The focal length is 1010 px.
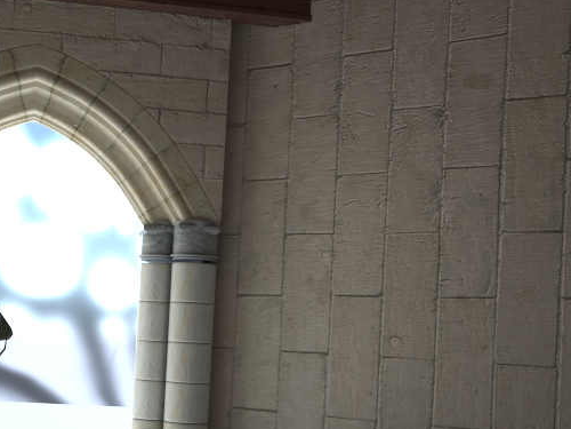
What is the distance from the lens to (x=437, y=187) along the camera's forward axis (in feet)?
18.1

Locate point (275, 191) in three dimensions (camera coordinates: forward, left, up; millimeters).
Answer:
(6010, 60, 130)

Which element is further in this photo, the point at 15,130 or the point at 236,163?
the point at 15,130

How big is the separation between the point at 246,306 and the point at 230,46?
1512 millimetres

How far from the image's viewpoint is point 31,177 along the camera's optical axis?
749cm

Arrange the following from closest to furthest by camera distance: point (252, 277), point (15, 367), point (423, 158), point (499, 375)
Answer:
point (499, 375)
point (423, 158)
point (252, 277)
point (15, 367)

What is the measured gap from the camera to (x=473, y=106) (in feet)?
18.1

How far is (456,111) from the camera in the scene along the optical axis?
218 inches

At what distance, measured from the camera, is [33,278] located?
7394 millimetres

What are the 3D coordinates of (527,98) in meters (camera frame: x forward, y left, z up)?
(5.37, -1.20, 0.57)

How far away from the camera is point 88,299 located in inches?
295

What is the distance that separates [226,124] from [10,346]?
2.47 metres

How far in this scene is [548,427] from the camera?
16.6 ft

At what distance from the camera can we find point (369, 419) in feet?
18.1

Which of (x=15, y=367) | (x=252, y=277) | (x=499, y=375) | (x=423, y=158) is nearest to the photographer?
(x=499, y=375)

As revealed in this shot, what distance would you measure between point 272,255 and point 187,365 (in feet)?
2.67

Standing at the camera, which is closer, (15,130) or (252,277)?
(252,277)

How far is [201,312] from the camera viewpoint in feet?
19.0

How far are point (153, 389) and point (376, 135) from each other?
6.28 ft

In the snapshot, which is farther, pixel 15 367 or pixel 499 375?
pixel 15 367

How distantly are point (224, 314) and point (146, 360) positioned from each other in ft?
1.83

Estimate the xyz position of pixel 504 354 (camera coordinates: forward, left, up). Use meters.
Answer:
(5.21, -1.10, -0.71)

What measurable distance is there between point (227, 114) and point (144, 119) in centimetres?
60
